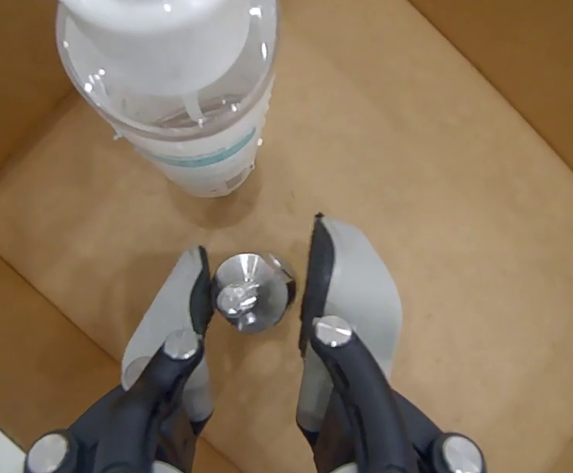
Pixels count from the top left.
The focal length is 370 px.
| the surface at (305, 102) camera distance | 6 in |
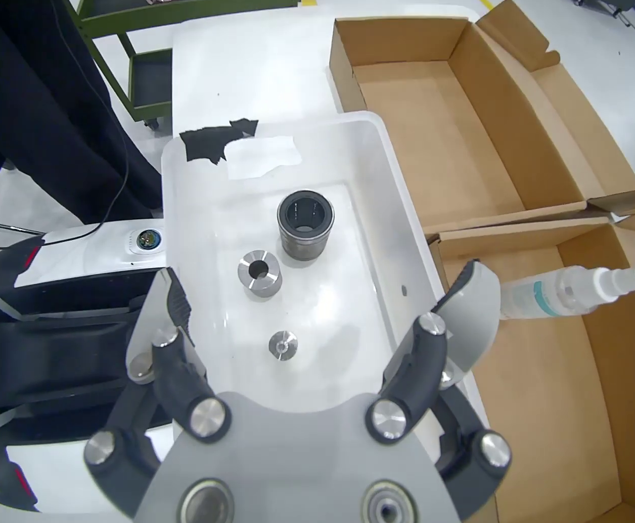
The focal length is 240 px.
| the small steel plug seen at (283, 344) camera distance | 10 in |
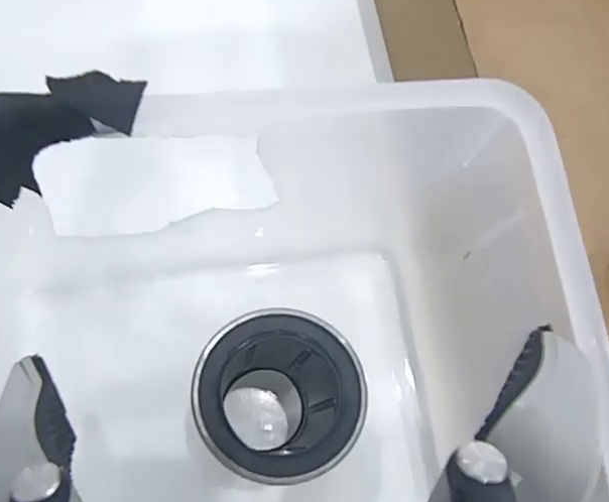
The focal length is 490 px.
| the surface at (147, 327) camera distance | 8 in |
